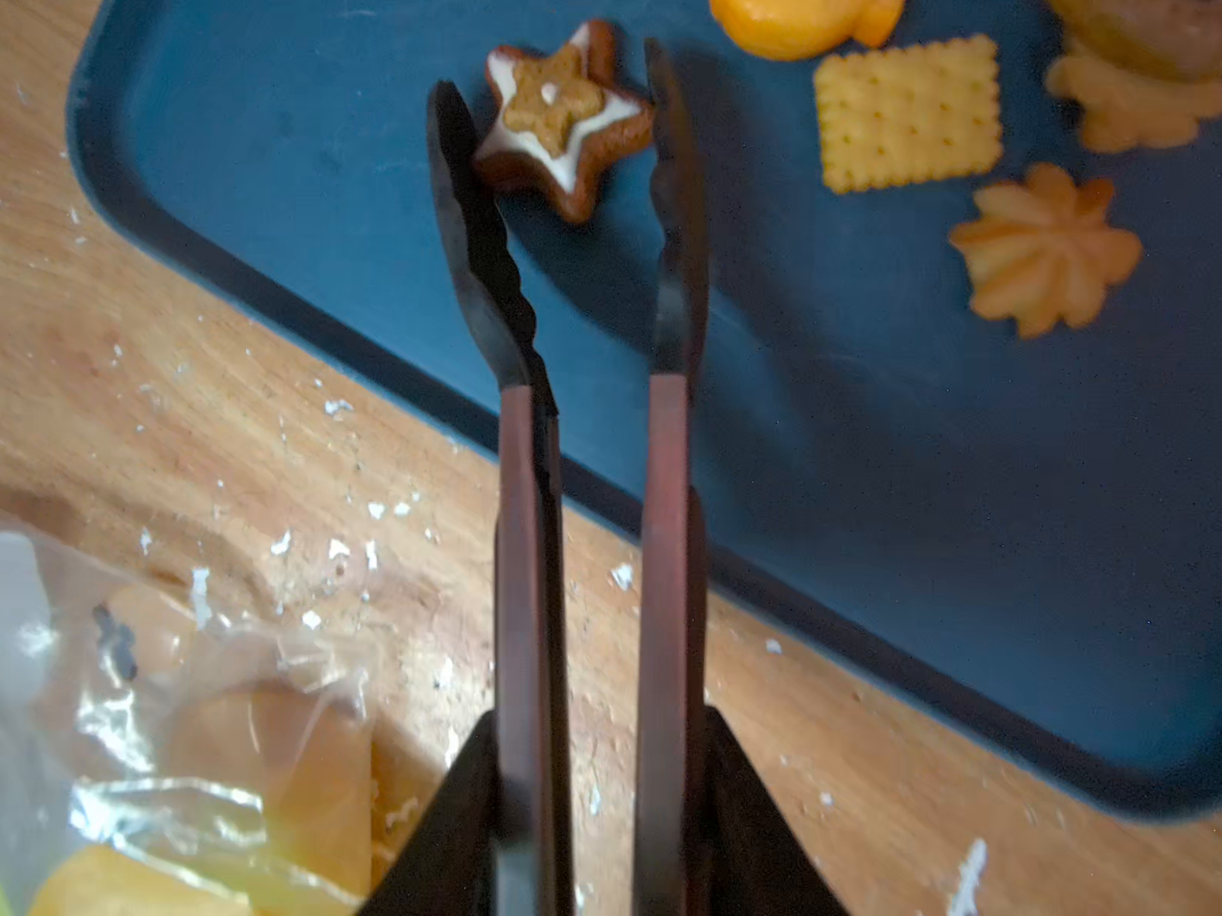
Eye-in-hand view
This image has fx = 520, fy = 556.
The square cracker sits 14 cm from the camera.
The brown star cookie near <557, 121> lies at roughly 14 cm from the camera.
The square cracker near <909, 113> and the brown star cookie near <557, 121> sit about 10 cm from each other.
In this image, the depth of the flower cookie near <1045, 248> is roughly 14 cm.
